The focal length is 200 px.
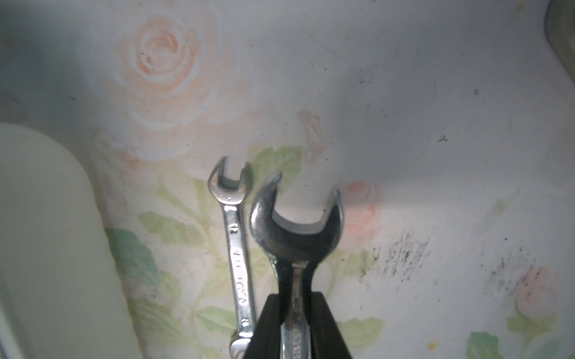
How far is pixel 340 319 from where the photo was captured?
160mm

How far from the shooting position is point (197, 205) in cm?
14.0

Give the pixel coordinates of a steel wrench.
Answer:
(295, 227)

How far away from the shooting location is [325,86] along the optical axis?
0.415 feet

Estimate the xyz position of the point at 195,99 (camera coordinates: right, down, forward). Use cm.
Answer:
(-5.9, -5.0, 12.7)

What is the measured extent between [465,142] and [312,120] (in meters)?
0.103

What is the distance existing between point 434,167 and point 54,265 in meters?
0.223

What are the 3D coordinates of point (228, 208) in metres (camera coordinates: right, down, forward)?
(-0.041, 0.015, 0.136)

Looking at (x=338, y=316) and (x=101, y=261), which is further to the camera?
(x=338, y=316)

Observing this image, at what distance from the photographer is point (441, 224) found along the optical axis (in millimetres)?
145

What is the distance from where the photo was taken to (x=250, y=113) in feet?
0.423

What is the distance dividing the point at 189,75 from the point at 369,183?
13.3cm

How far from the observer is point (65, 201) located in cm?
11.0

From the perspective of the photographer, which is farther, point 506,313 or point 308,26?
point 506,313

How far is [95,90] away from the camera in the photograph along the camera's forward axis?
4.92 inches

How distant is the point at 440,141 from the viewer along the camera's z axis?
0.440 feet

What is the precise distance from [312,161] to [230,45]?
8.3 centimetres
